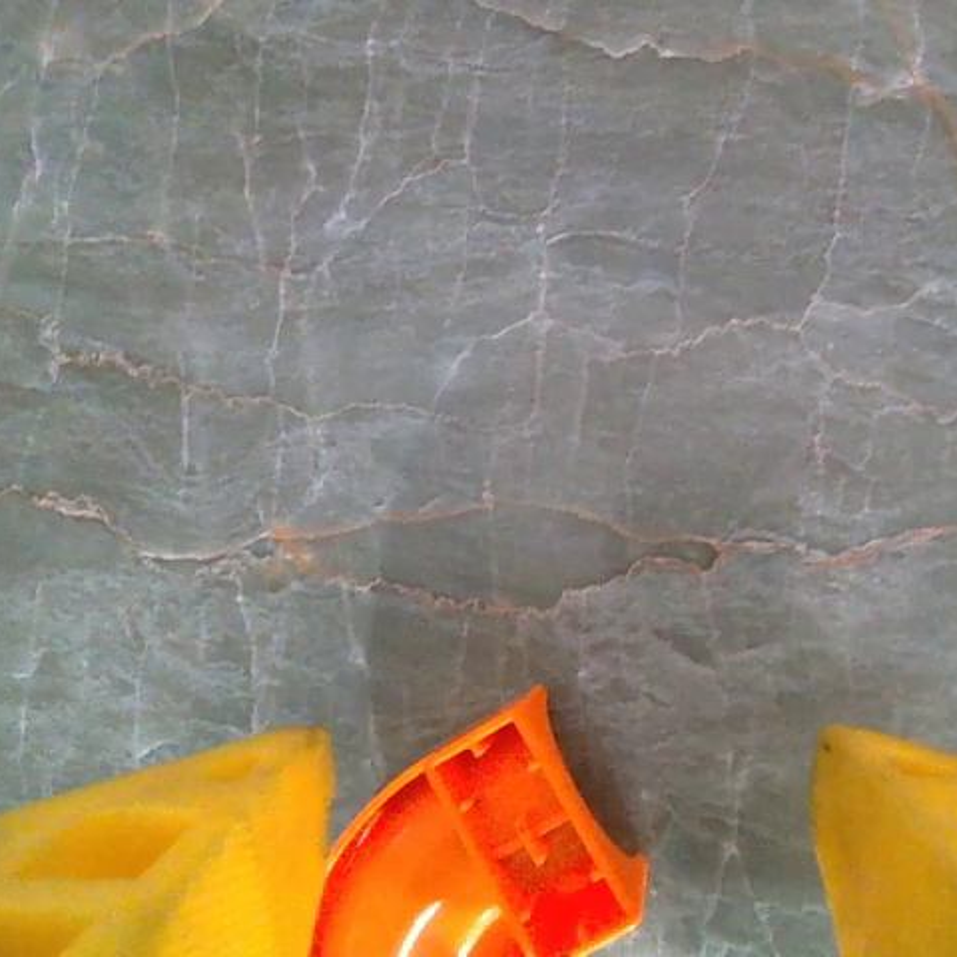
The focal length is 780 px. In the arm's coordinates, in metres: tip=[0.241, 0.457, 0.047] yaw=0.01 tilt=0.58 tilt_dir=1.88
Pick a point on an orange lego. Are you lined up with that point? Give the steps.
Orange lego: at (479, 856)
Going straight down, the gripper lands at: (605, 717)
Offset right in the picture: about -0.015 m
Offset up in the picture: about -0.016 m
Picture right, in the arm's axes = (cos(yaw), sin(yaw)) = (cos(0.01), sin(0.01)) = (1.000, 0.010)
Picture up, in the arm's axes = (-sin(yaw), cos(yaw)) = (-0.010, 1.000)
Move = offset right * picture right + offset up * picture up = -0.015 * (1.000, 0.010) + (-0.016) * (-0.010, 1.000) = (-0.015, -0.016) m
New position = tip + move = (0.241, 0.457) + (-0.015, -0.016) = (0.226, 0.441) m
Distance to move = sqrt((-0.015)^2 + (-0.016)^2) = 0.022 m
Lined up (within 0.02 m)? 0.022 >= 0.02, so no
